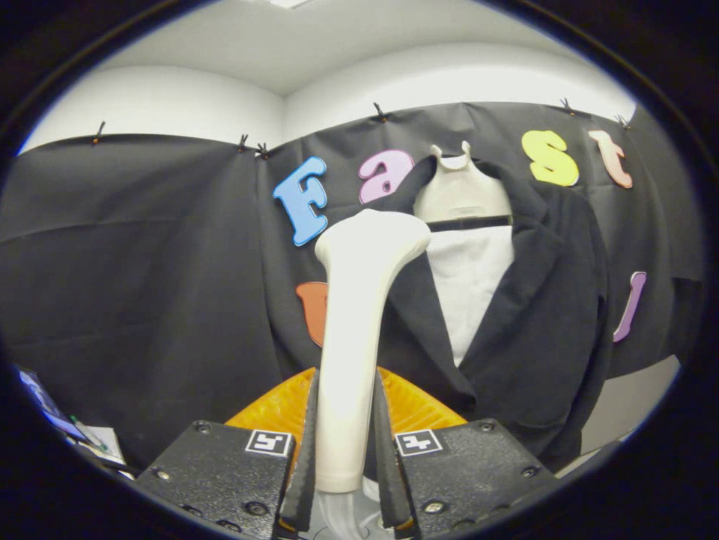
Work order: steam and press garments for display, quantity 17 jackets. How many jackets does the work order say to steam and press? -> The work order calls for 17 jackets.
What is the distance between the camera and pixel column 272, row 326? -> 35.3 in
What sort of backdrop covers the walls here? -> Black fabric curtains
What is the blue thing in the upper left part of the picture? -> A letter F
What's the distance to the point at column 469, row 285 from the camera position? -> 10.7 in
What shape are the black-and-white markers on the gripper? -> Square
